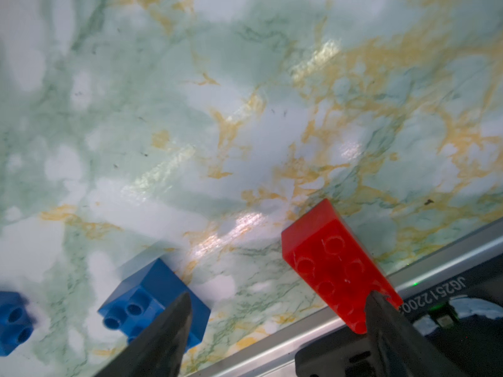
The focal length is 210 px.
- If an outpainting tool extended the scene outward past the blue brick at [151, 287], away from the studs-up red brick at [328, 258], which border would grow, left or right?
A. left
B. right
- A
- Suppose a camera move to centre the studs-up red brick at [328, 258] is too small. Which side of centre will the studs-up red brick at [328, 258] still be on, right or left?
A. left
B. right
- B
